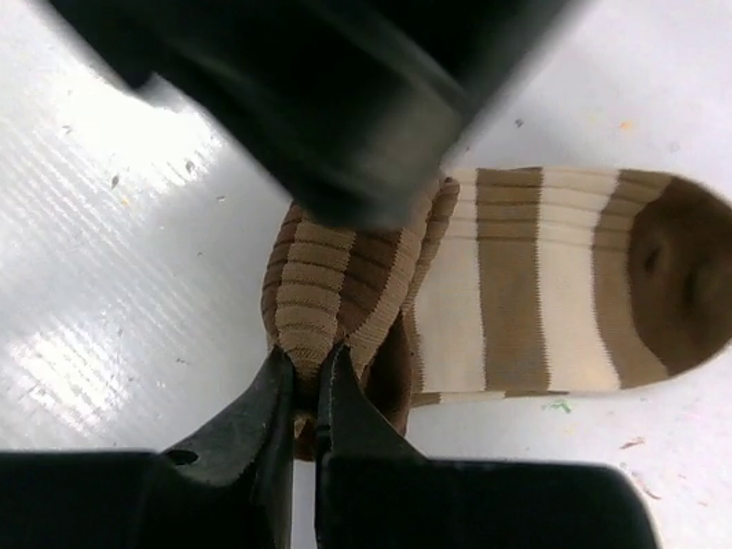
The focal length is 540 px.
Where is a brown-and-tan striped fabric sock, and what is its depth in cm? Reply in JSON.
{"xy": [542, 280], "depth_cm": 19.2}
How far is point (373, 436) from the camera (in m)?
0.085
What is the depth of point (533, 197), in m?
0.191
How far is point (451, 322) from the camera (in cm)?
18.6
